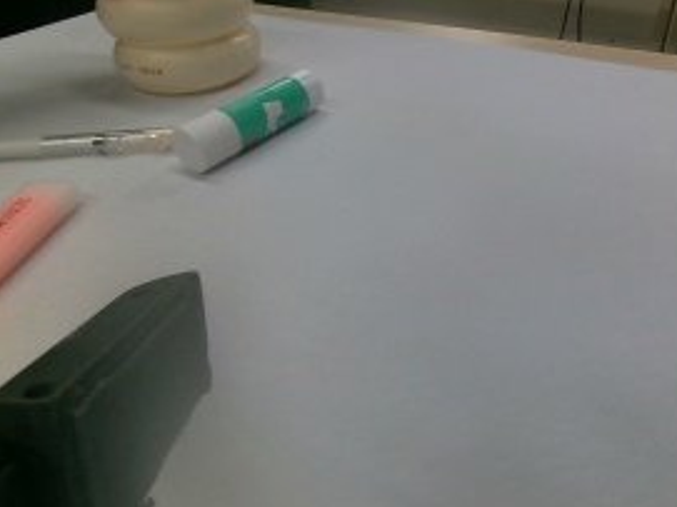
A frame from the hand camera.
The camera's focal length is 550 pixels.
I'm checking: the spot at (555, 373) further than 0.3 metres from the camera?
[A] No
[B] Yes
[A] No
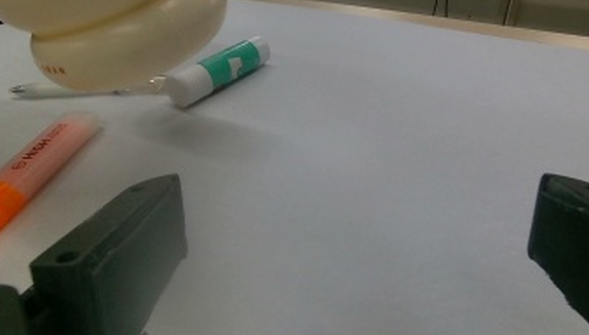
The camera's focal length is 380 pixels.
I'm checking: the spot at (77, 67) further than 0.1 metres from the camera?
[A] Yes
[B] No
[A] Yes
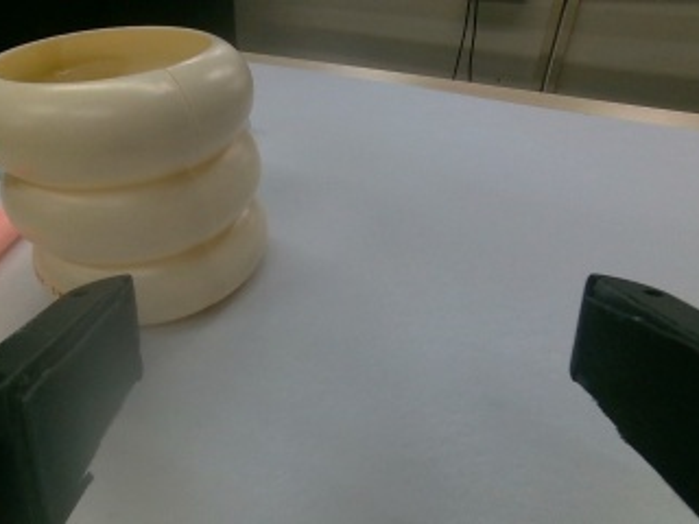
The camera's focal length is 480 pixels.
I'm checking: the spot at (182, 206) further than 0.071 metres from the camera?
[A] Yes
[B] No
[A] Yes
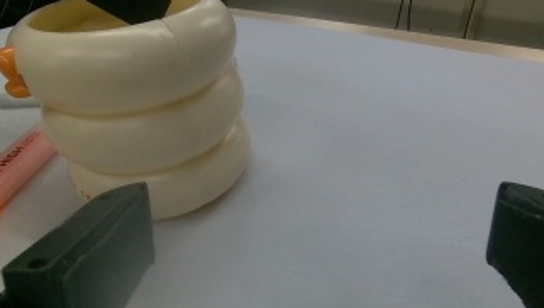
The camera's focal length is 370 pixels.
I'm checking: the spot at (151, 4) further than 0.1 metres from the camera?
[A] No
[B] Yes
[B] Yes
